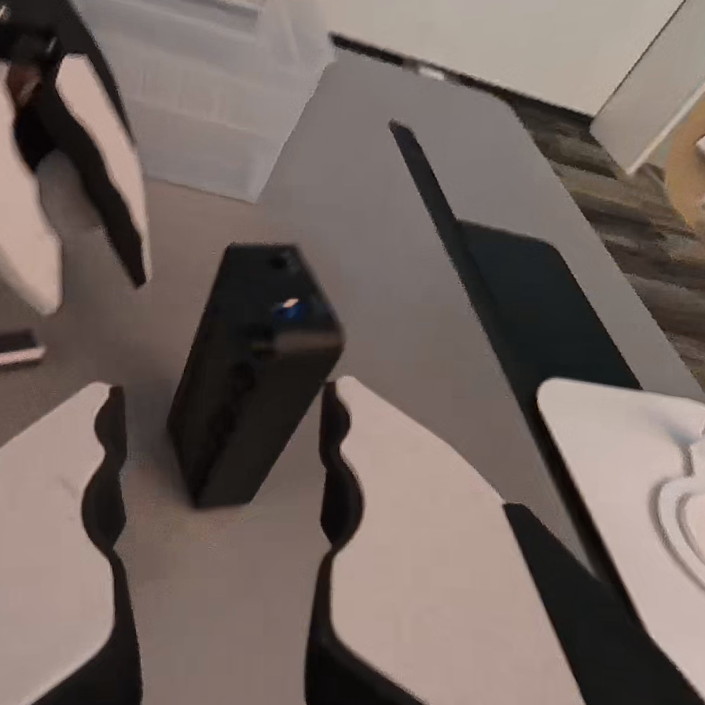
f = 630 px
Q: What distance is the spot at (609, 647) from the camera at?
A: 0.075 m
Q: Give the 3D distance separating the spot at (609, 647) and the spot at (266, 391).
A: 0.140 m
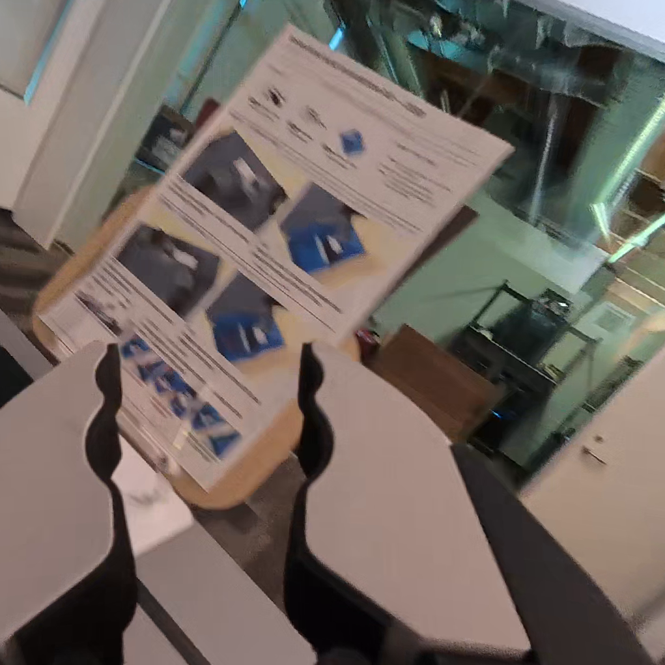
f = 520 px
Q: What distance is the spot at (439, 484) from the camera at?
A: 0.088 m
Q: Give the 3D distance separating the spot at (100, 282) and the spot at (506, 65).
A: 4.468 m
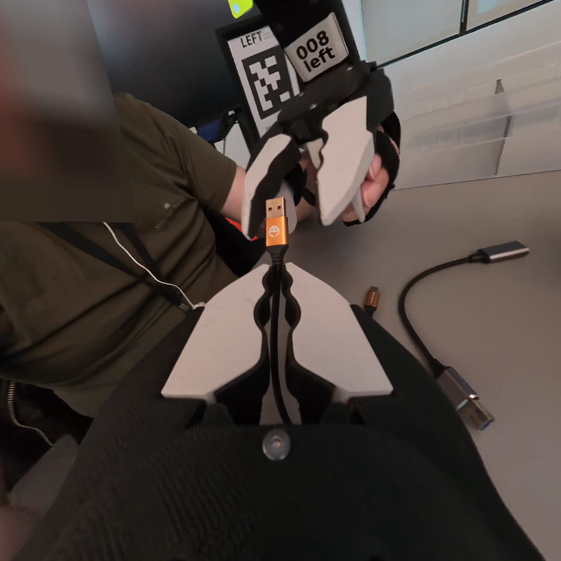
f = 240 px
Q: What distance is the spot at (442, 137) from the camera at?
A: 0.311 m
Q: Give the 3D distance separating the spot at (554, 11) and the spot at (383, 30).
A: 1.090 m
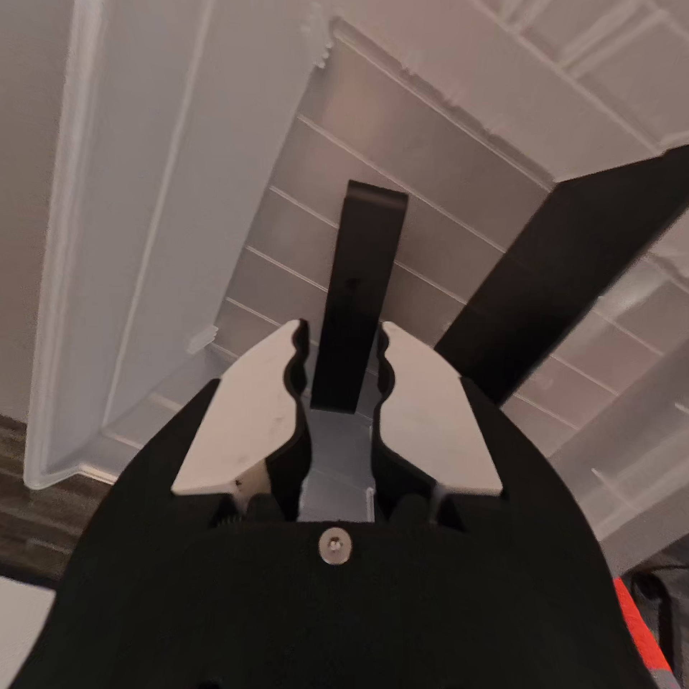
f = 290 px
Q: What distance is the spot at (391, 581) from the camera at?
A: 0.046 m
Q: Give the 3D distance separating the spot at (650, 656) and the spot at (73, 324).
A: 1.894 m
